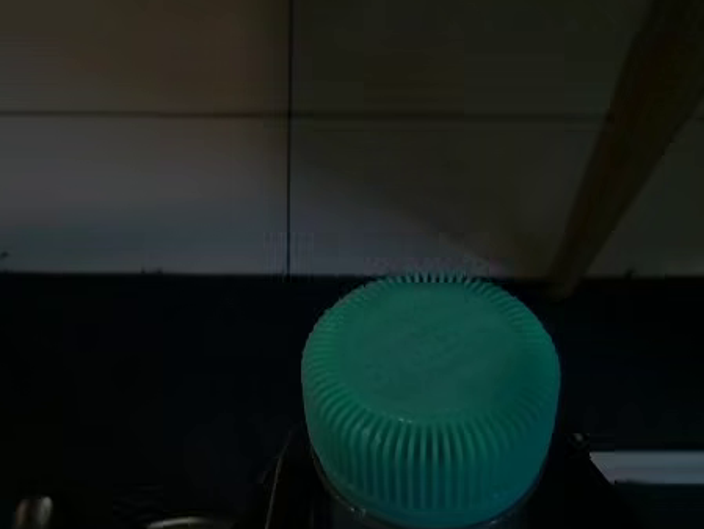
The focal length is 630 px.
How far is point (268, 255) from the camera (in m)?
0.65
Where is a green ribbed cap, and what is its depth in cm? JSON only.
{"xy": [431, 371], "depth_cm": 6.4}
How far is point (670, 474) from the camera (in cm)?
60.1
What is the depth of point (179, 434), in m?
0.61
